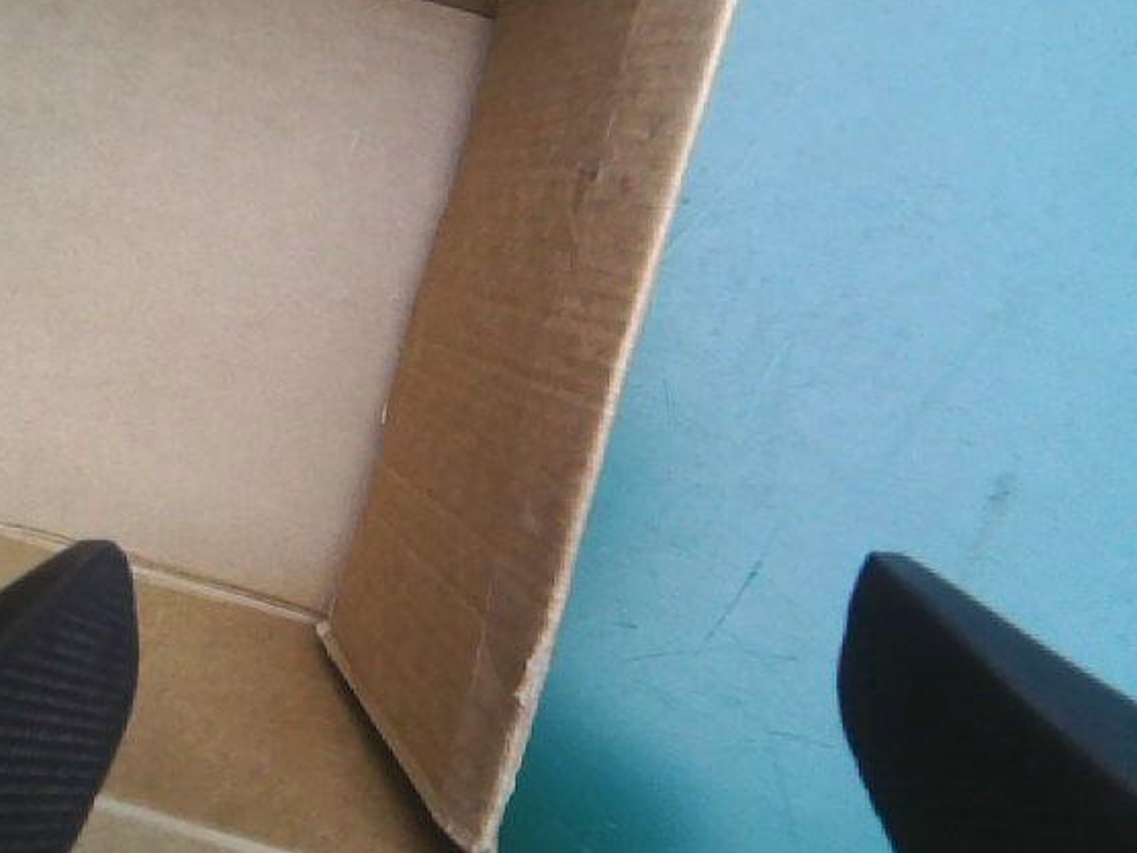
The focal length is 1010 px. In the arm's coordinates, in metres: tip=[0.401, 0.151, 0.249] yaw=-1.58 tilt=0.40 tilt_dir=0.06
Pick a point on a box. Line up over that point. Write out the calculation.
Box: pixel (244, 260)
Going straight down, the gripper lands at: (500, 485)
Offset right in the picture: about -0.076 m
Offset up in the picture: about 0.063 m
Picture right, in the arm's axes = (cos(yaw), sin(yaw)) = (cos(-1.58), sin(-1.58)) = (-0.009, -1.000)
Picture up, in the arm's axes = (-sin(yaw), cos(yaw)) = (1.000, -0.009)
Move = offset right * picture right + offset up * picture up = -0.076 * (-0.009, -1.000) + 0.063 * (1.000, -0.009) = (0.064, 0.075) m
New position = tip + move = (0.401, 0.151) + (0.064, 0.075) = (0.465, 0.226) m
Distance to move = sqrt(0.064^2 + 0.075^2) = 0.099 m
Already lined up (within 0.02 m)? 0.099 >= 0.02, so no
